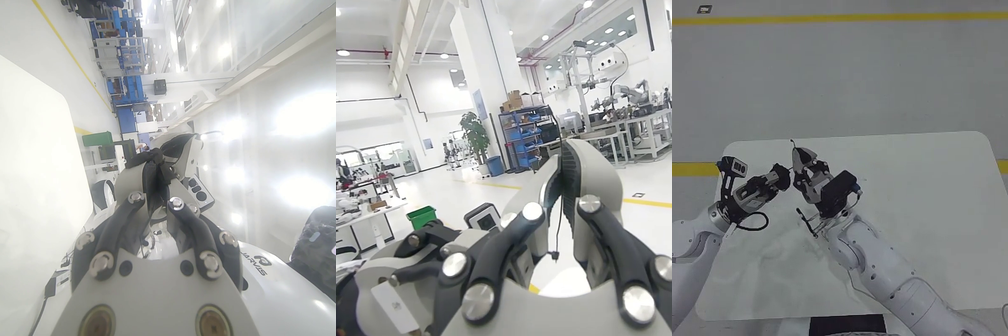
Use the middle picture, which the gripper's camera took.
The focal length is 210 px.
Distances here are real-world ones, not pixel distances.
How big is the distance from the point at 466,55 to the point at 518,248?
5.91m

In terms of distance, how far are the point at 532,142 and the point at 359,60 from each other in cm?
569.0

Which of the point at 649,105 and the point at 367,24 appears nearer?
the point at 649,105

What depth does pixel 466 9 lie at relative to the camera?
4985 millimetres

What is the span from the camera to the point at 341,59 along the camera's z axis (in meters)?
7.04

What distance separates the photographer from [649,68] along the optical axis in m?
5.00

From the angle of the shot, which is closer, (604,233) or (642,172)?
(604,233)

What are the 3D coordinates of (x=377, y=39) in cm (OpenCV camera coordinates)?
(-332.8, -358.9, 674.3)

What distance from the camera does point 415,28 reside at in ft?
18.85

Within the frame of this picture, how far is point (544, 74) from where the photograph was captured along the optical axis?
6747 millimetres

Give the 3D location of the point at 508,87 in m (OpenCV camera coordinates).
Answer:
(0.157, -2.064, 5.398)

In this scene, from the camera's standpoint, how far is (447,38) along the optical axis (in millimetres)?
6436

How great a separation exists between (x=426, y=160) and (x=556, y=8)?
6104 millimetres

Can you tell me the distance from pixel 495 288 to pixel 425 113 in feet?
26.16

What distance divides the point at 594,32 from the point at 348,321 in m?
7.79

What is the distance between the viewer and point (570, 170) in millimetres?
104

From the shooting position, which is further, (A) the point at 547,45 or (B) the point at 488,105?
(A) the point at 547,45

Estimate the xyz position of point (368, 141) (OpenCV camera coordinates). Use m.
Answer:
(-3.828, -0.836, 7.573)

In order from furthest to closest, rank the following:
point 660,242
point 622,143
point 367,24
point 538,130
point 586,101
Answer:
point 367,24, point 538,130, point 586,101, point 622,143, point 660,242

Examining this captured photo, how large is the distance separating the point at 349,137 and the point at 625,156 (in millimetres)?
7559

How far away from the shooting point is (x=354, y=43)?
6.80 metres

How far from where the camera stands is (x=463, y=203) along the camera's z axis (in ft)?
13.99

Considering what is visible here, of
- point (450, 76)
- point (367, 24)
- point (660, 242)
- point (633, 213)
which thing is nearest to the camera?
point (660, 242)
